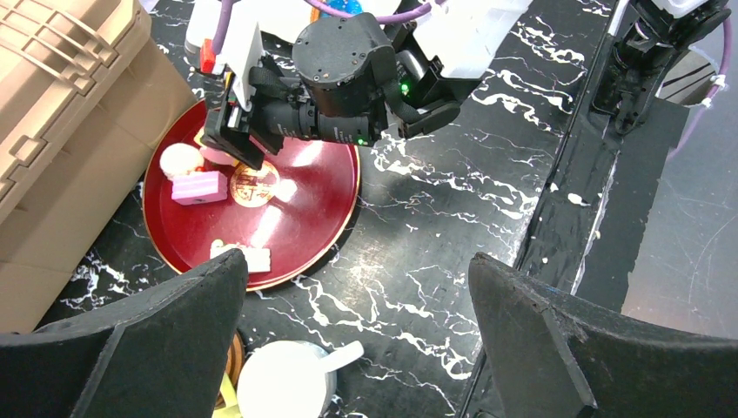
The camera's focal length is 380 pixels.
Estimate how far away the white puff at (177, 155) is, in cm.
53.6
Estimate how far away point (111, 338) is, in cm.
7.0
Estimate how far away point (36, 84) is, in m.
0.363
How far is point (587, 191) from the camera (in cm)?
47.4
